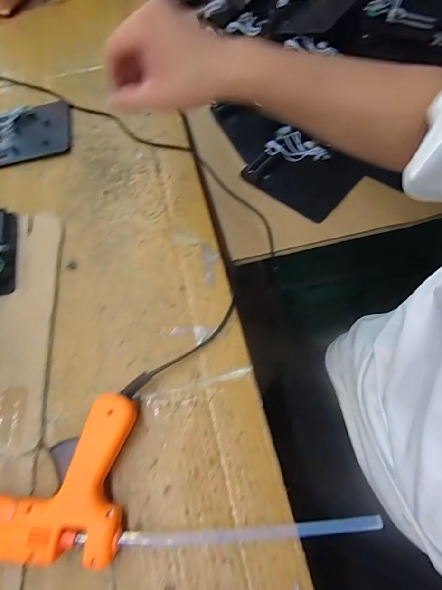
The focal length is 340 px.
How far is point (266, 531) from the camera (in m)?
0.24
